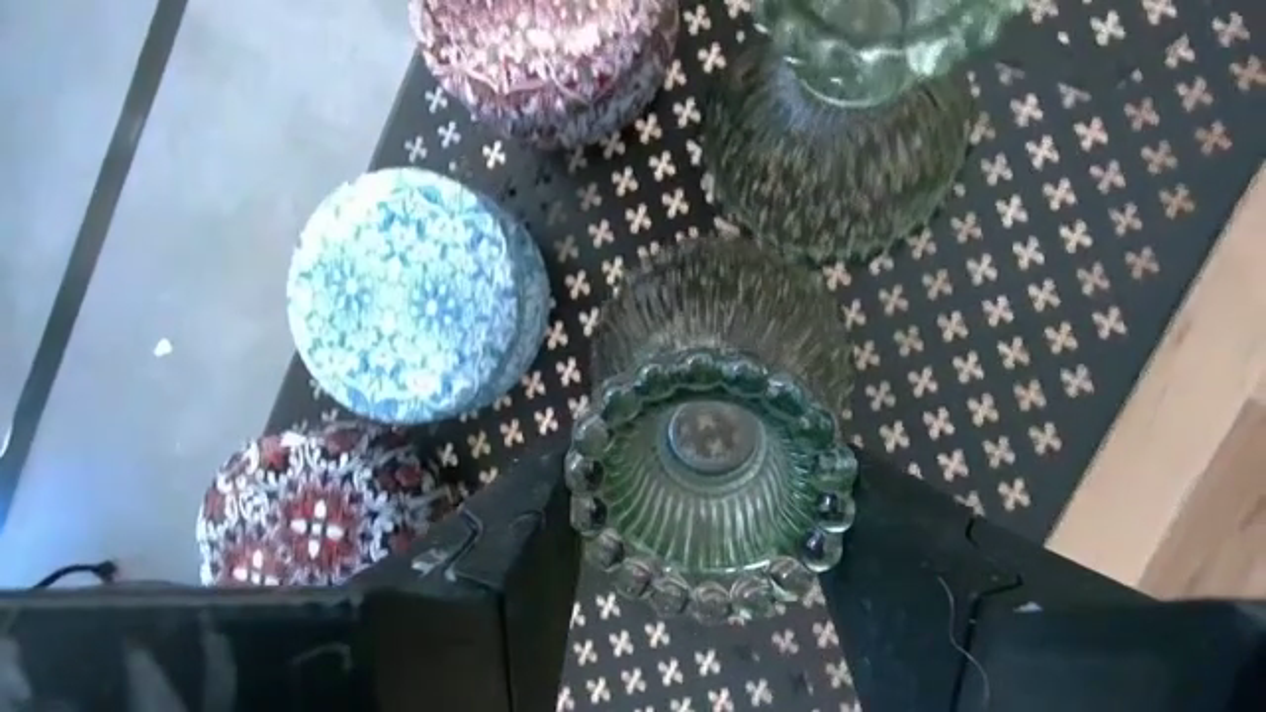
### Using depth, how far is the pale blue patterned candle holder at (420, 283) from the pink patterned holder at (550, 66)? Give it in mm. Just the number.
54

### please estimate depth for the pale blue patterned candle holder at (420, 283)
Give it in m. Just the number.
0.142

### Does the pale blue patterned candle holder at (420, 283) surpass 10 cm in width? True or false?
False.

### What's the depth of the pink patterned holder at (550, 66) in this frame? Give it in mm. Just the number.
133

